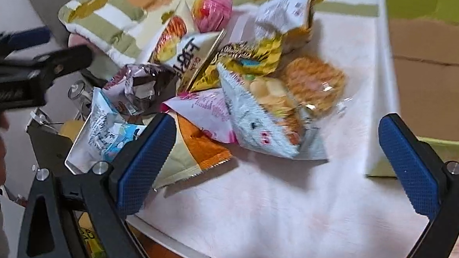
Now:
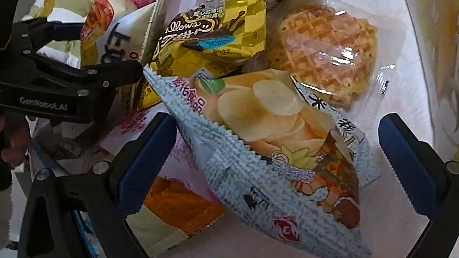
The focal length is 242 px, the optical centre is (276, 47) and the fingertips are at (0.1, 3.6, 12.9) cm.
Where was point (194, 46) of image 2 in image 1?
[239, 61]
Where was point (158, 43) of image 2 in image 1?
[216, 56]
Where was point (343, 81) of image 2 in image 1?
[316, 100]
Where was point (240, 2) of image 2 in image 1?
[268, 46]
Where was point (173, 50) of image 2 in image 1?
[226, 62]
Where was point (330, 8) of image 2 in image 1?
[320, 59]
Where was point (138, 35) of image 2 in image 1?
[204, 49]
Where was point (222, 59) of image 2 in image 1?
[252, 72]
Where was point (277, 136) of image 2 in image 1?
[271, 103]
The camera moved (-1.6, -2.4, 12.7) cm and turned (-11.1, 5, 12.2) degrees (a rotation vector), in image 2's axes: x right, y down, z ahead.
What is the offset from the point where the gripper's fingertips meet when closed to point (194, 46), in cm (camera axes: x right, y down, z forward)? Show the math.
In image 1: (239, 61)
Lens distortion: too large to triangulate
Estimated depth ≈ 14.3 cm
Right of the camera ≈ -5.0 cm
Down from the camera ≈ -0.1 cm
Offset = (right, down, depth) − fingertips = (-5.0, -0.1, 14.3) − (0.1, 3.6, 12.9) = (-5.1, -3.7, 1.4) cm
Would closing now pinch that exact spot? no
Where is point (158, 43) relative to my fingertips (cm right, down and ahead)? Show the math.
In image 1: (216, 56)
Lens distortion: too large to triangulate
Estimated depth ≈ 15.4 cm
Right of the camera ≈ -8.2 cm
Down from the camera ≈ -0.3 cm
Offset = (right, down, depth) − fingertips = (-8.2, -0.3, 15.4) − (0.1, 3.6, 12.9) = (-8.3, -3.9, 2.5) cm
Would closing now pinch that exact spot? no
